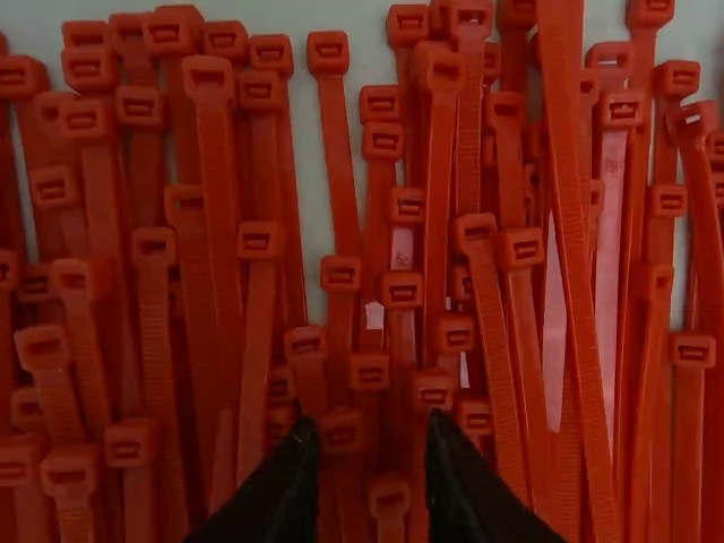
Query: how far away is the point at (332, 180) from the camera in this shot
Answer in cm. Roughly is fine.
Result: 10 cm
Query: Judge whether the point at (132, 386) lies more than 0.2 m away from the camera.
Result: no
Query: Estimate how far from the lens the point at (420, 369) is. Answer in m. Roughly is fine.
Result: 0.10 m
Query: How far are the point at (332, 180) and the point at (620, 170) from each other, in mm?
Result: 67 mm
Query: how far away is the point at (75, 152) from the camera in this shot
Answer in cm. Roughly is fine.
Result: 9 cm
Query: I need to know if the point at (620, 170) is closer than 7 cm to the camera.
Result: no
